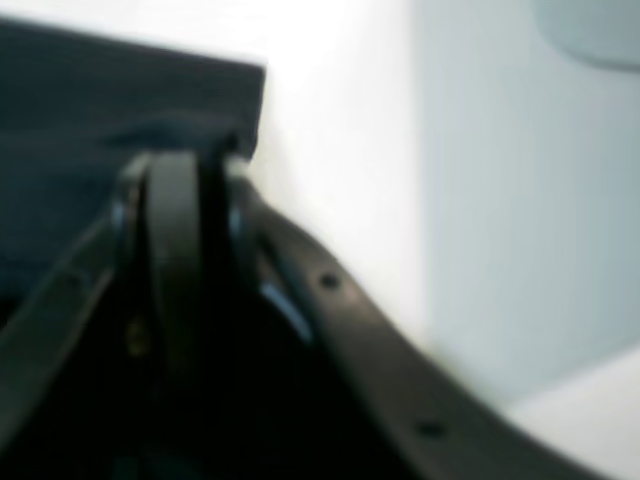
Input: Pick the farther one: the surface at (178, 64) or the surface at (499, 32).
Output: the surface at (499, 32)
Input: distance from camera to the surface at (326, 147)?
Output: ~24.7 cm
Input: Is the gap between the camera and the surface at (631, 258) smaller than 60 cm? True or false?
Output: true
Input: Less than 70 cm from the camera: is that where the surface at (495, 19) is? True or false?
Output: true
